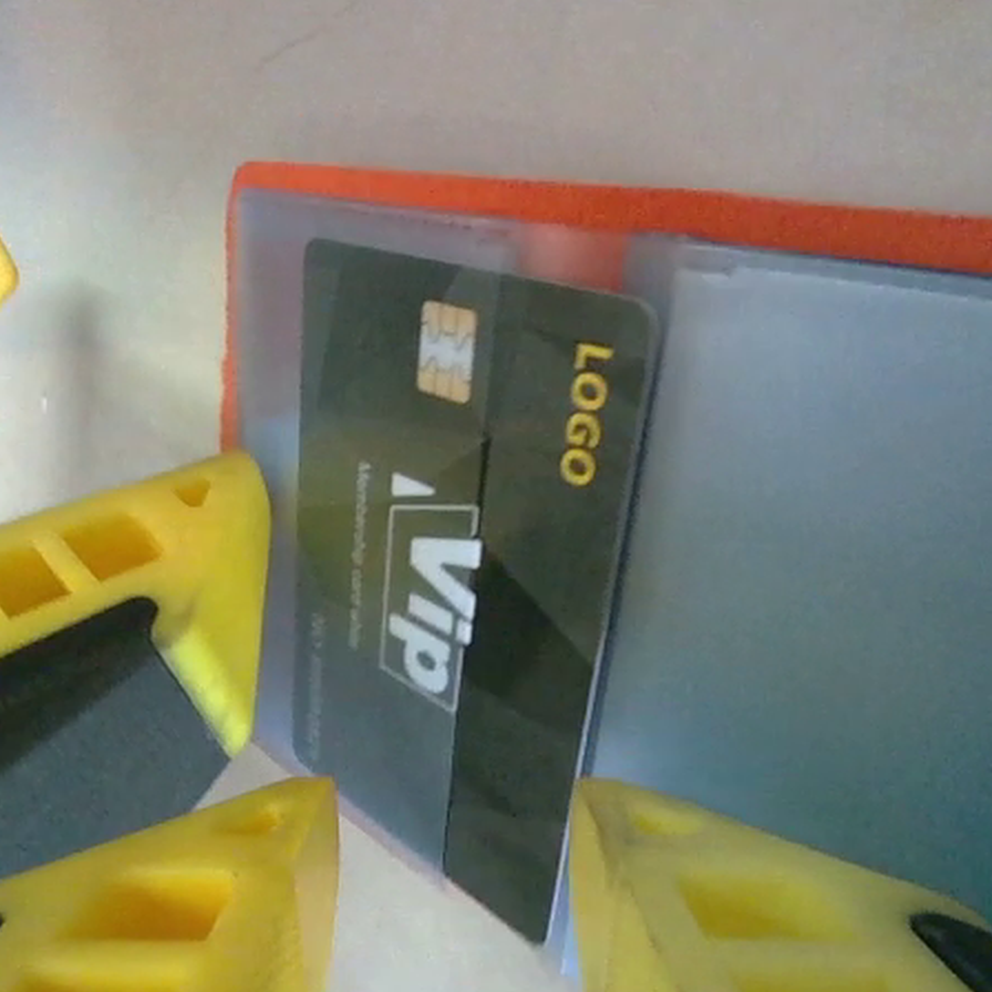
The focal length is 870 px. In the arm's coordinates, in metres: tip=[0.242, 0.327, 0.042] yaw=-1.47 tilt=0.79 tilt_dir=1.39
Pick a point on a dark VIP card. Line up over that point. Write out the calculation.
Dark VIP card: pixel (470, 621)
Where the gripper would land: (596, 730)
Gap right in the image ≈ -0.021 m
Gap up in the image ≈ 0.009 m
Image right, in the arm's axes = (cos(yaw), sin(yaw)) = (cos(-1.47), sin(-1.47)) = (0.101, -0.995)
Image up, in the arm's axes = (-sin(yaw), cos(yaw)) = (0.995, 0.101)
Move = gap right × image right + gap up × image up = -0.021 × (0.101, -0.995) + 0.009 × (0.995, 0.101) = (0.007, 0.022) m
Goal = tip + move = (0.242, 0.327) + (0.007, 0.022) = (0.249, 0.349) m
Length of the move = √(0.007² + 0.022²) = 0.023 m
Lined up to begin with (within 0.02 m)? 0.023 ≥ 0.02, so no
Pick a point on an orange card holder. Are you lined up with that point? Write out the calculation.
Orange card holder: pixel (470, 209)
Where the gripper would land: (596, 730)
Gap right in the image ≈ -0.024 m
Gap up in the image ≈ 0.065 m
Image right, in the arm's axes = (cos(yaw), sin(yaw)) = (cos(-1.47), sin(-1.47)) = (0.101, -0.995)
Image up, in the arm's axes = (-sin(yaw), cos(yaw)) = (0.995, 0.101)
Move = gap right × image right + gap up × image up = -0.024 × (0.101, -0.995) + 0.065 × (0.995, 0.101) = (0.062, 0.030) m
Goal = tip + move = (0.242, 0.327) + (0.062, 0.030) = (0.304, 0.357) m
Length of the move = √(0.062² + 0.030²) = 0.069 m
Lined up (within 0.02 m)? 0.069 ≥ 0.02, so no
